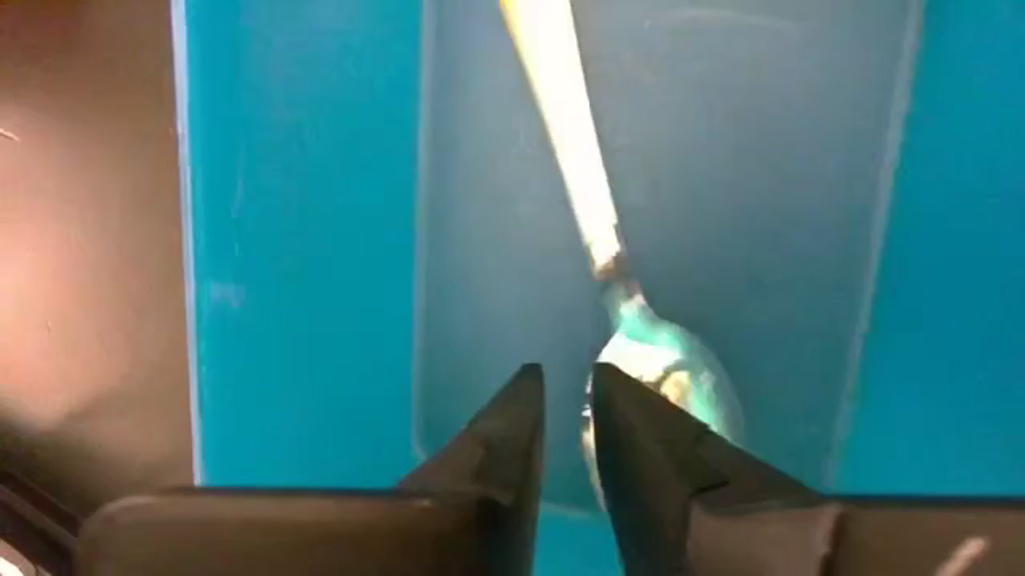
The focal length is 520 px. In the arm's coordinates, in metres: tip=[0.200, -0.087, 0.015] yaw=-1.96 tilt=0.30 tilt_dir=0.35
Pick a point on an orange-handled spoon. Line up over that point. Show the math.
Orange-handled spoon: pixel (601, 240)
Spot straight below the gripper: (579, 346)
Gap right in the picture ≈ 0.006 m
Gap up in the picture ≈ 0.028 m
Picture right, in the arm's axes = (cos(yaw), sin(yaw)) = (cos(-1.96), sin(-1.96)) = (-0.379, -0.925)
Picture up, in the arm's axes = (-sin(yaw), cos(yaw)) = (0.925, -0.379)
Move = gap right × picture right + gap up × picture up = 0.006 × (-0.379, -0.925) + 0.028 × (0.925, -0.379) = (0.024, -0.016) m
New position = tip + move = (0.200, -0.087) + (0.024, -0.016) = (0.224, -0.103) m
Distance to move = √(0.024² + (-0.016)²) = 0.029 m
Lined up before moving (within 0.02 m)? 0.029 ≥ 0.02, so no
